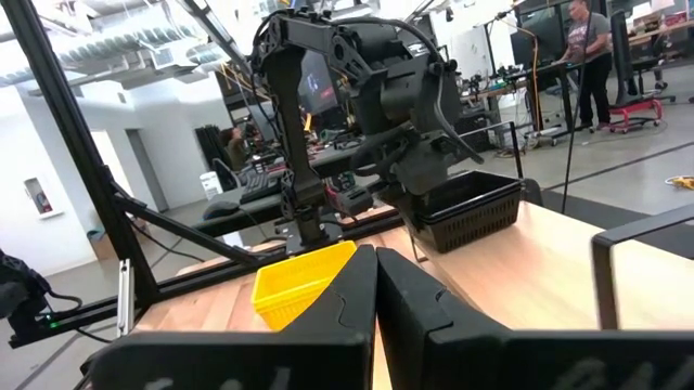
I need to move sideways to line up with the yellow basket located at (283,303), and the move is 8.8 cm to the left.
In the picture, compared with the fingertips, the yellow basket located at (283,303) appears lower.
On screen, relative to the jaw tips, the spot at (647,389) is lower.
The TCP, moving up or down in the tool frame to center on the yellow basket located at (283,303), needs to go 22.4 cm down.
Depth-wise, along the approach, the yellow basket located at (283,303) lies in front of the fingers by 26.7 cm.
